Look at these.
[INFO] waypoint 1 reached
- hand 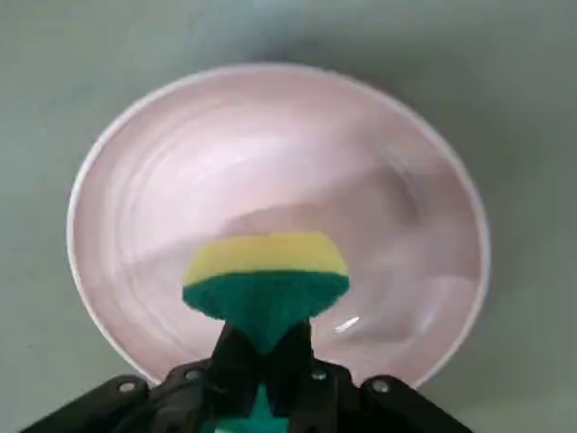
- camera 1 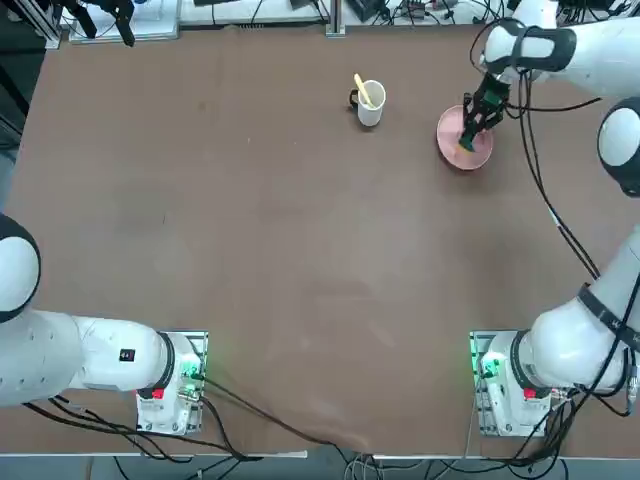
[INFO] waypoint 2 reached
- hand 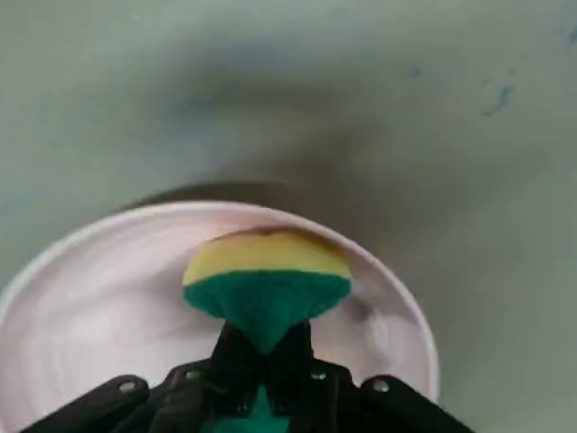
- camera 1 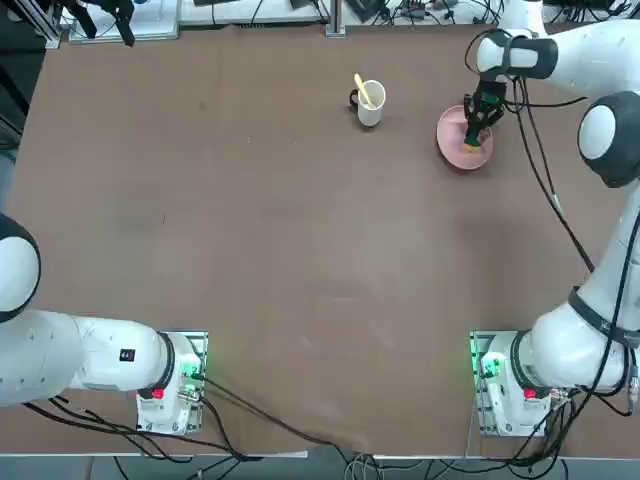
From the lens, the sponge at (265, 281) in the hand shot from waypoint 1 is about 13.4 cm away.
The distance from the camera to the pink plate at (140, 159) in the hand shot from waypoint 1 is 17.0 cm.
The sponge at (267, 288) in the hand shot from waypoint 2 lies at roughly 13.2 cm from the camera.
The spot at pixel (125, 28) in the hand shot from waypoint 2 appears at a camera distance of 12.8 cm.
